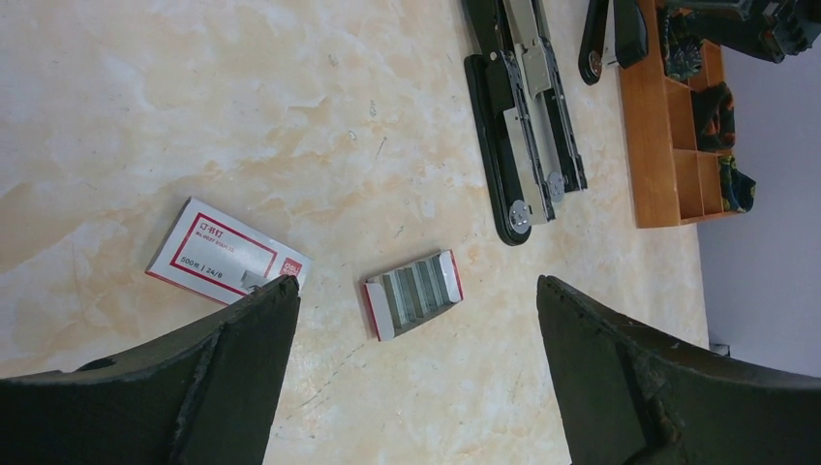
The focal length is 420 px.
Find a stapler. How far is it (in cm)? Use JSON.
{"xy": [534, 170], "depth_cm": 33.3}
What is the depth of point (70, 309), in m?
0.17
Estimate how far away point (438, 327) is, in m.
0.30
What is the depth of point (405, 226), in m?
0.28
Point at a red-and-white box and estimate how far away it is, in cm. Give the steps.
Location: (218, 259)
Edges: (213, 299), (250, 228)
Size in pixels = sqrt((250 - 213)**2 + (299 - 228)**2) = 80 px
Actual size ~ 3.8 cm
Distance from the camera = focal length * actual size / size in pixels = 420 * 3.8 / 80 = 19.9 cm
